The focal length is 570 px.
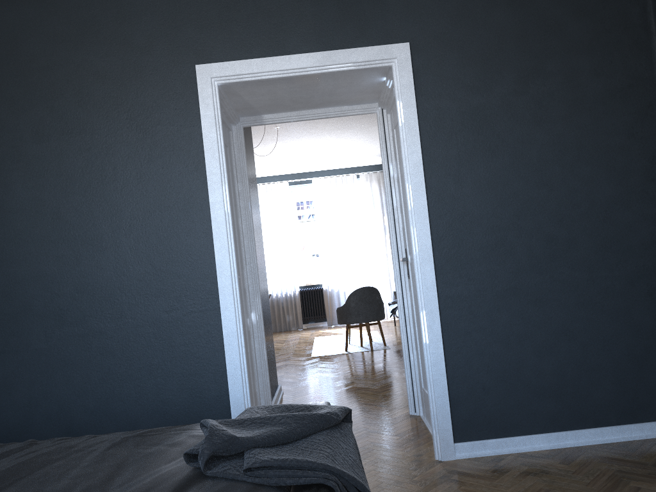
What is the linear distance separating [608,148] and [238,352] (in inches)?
91.0

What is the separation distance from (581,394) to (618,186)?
3.79 feet

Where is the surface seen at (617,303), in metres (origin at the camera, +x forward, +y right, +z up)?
(3.10, 1.58, -0.26)

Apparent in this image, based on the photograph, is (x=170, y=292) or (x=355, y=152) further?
(x=355, y=152)

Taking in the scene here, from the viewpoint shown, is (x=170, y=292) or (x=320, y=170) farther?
(x=320, y=170)

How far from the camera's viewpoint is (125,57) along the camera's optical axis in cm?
313

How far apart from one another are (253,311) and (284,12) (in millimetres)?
1966

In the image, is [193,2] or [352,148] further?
[352,148]

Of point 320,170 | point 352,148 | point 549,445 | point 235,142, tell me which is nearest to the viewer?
point 549,445

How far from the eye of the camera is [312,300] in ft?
35.3

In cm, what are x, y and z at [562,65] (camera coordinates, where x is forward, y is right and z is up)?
(313, 129, 104)

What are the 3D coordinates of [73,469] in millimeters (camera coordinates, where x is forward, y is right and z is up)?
(1565, -701, -592)

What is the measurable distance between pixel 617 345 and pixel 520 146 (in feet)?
3.97

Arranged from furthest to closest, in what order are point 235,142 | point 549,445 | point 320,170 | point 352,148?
point 320,170, point 352,148, point 235,142, point 549,445

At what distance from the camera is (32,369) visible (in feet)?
10.1

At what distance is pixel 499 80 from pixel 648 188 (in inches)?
39.7

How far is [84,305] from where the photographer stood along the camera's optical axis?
10.2 feet

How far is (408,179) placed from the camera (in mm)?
3100

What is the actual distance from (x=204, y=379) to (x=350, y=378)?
264cm

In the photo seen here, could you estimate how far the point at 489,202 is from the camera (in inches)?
123

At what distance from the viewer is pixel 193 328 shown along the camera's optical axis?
310cm

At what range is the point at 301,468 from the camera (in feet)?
4.76

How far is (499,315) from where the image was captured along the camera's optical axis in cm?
310
